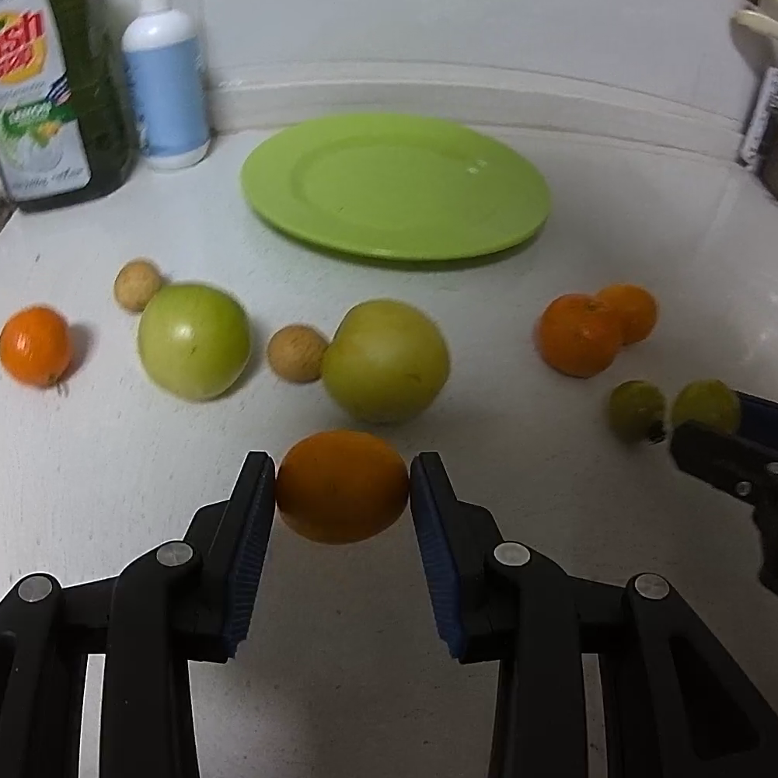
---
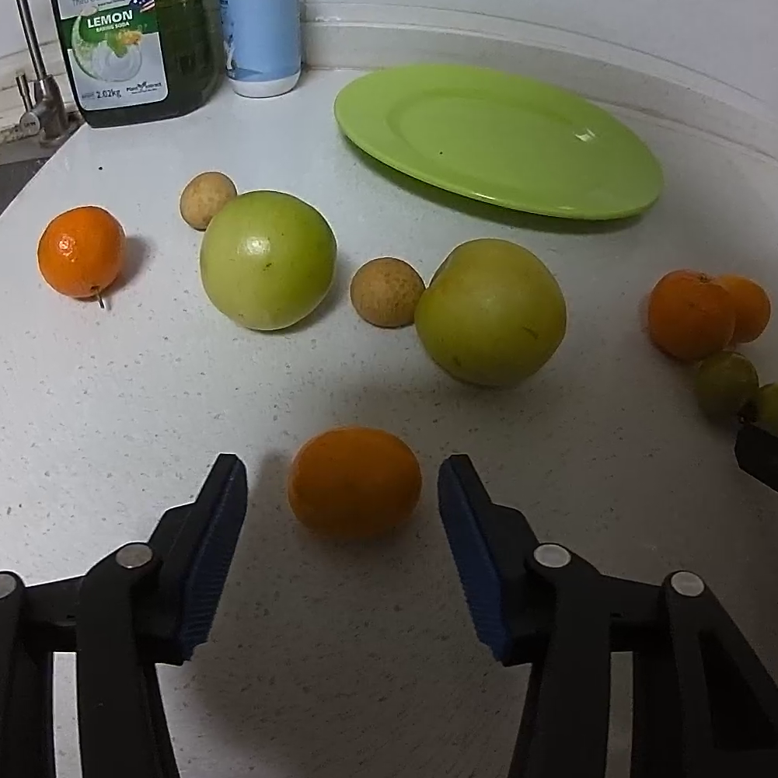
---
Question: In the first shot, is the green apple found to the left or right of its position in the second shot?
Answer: left

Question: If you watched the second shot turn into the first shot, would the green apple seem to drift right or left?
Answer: left

